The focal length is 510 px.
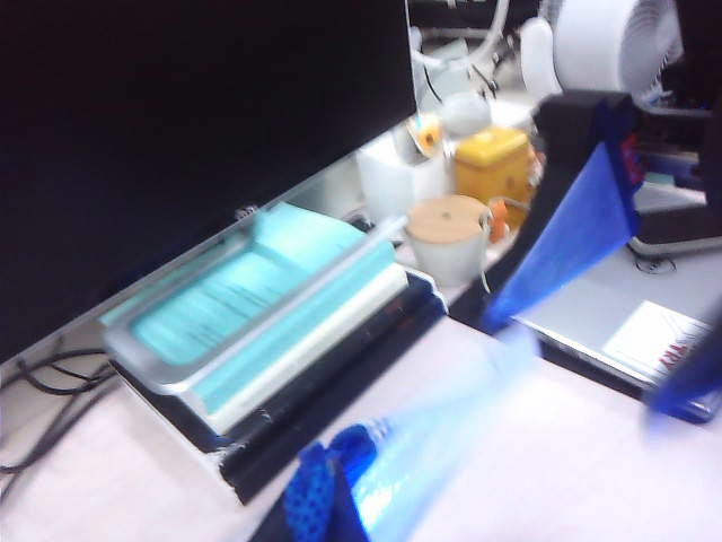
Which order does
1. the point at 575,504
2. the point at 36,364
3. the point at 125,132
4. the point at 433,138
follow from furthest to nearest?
the point at 433,138 → the point at 36,364 → the point at 575,504 → the point at 125,132

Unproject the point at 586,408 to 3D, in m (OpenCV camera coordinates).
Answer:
(0.195, 0.123, 0.465)

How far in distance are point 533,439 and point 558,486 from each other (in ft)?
0.149

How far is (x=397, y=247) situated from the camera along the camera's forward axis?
643mm

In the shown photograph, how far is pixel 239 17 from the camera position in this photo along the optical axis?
0.400 m

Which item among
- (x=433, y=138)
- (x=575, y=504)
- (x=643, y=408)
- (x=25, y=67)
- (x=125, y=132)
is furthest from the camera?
(x=433, y=138)

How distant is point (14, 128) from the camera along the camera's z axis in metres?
0.311

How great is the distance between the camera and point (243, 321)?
0.482m

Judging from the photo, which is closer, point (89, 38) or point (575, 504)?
point (89, 38)

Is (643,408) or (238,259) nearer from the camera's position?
(643,408)

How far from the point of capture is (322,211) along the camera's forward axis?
2.599 ft

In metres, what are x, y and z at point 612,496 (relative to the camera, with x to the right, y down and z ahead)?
(0.186, 0.173, 0.397)

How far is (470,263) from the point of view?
0.606 m

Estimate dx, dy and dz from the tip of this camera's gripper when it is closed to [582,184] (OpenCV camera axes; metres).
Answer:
(0.080, -0.067, 0.077)

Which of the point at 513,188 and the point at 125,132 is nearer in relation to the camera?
the point at 125,132

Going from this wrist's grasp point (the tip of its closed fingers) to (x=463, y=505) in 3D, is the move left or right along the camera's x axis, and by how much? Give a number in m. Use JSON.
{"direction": "right", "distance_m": 0.083}

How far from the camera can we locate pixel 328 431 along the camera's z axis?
481 millimetres

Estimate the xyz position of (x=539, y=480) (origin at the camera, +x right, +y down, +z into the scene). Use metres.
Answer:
(0.137, 0.168, 0.416)

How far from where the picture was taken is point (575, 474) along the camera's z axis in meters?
0.416

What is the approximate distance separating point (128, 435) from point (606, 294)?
0.513 m

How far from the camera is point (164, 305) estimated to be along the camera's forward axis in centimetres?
51.6

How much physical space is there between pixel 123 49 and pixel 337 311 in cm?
28.7

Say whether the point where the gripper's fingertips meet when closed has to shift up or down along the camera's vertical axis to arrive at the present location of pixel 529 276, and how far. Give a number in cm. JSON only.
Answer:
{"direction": "up", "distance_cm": 3.7}

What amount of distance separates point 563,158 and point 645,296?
42.0cm

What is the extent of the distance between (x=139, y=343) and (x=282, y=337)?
0.429 feet

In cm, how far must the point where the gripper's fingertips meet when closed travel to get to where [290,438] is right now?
38.4

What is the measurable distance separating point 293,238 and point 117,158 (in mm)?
242
